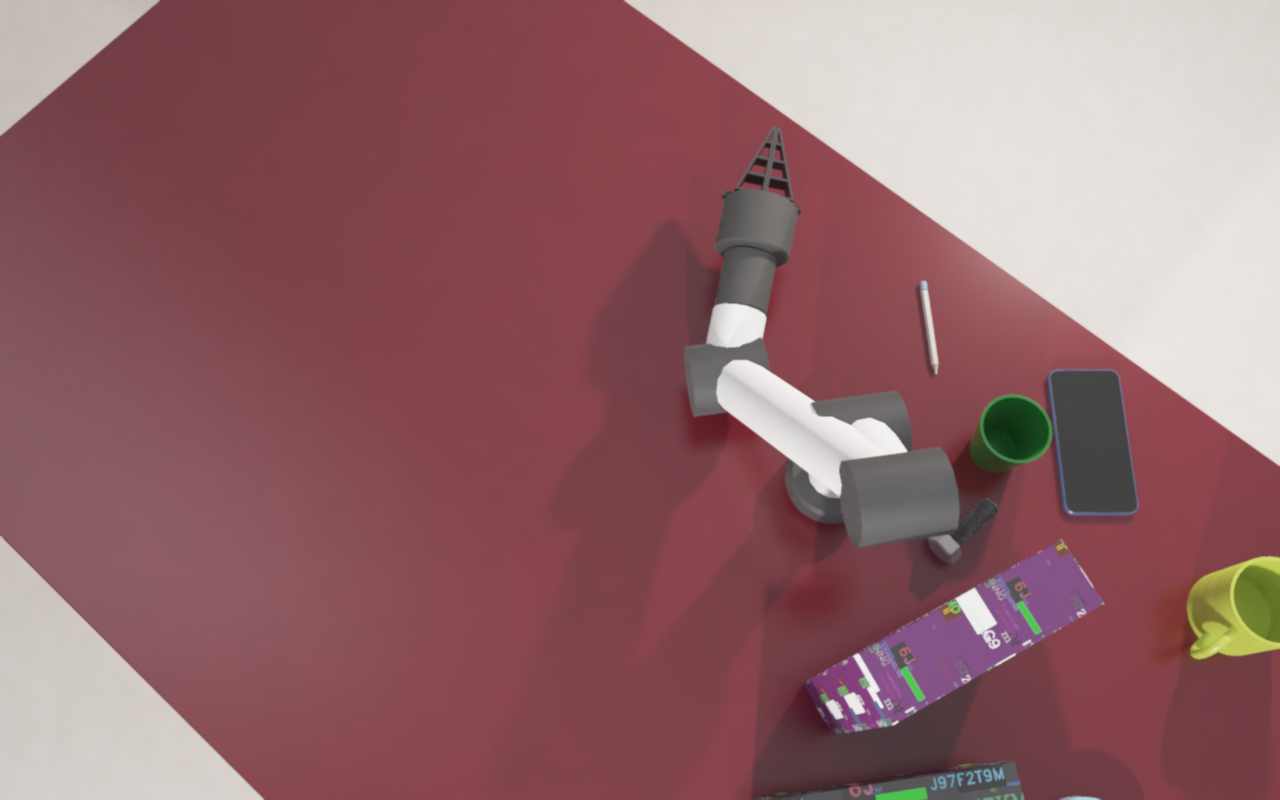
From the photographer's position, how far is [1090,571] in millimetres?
1138

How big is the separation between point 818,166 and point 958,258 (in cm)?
19.4

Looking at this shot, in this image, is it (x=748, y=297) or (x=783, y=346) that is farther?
(x=783, y=346)

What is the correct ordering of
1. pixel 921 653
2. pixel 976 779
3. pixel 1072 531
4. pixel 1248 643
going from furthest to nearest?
1. pixel 1072 531
2. pixel 1248 643
3. pixel 976 779
4. pixel 921 653

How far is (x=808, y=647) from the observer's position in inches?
43.94

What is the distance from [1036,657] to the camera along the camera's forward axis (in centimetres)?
111.1

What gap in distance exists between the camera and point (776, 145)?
1191 millimetres

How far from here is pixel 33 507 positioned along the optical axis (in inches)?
45.97

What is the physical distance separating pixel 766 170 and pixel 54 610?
1465mm

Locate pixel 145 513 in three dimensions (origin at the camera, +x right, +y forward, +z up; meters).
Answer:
(-0.523, 1.165, -0.120)

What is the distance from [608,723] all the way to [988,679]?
1.258 feet

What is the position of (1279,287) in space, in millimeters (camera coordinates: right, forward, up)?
(1191, 2051, 210)

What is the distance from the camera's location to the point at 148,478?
1.177 m

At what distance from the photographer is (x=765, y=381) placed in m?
1.057

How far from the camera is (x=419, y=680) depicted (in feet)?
3.637

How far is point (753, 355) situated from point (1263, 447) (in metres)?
1.310

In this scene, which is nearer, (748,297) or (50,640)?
(748,297)
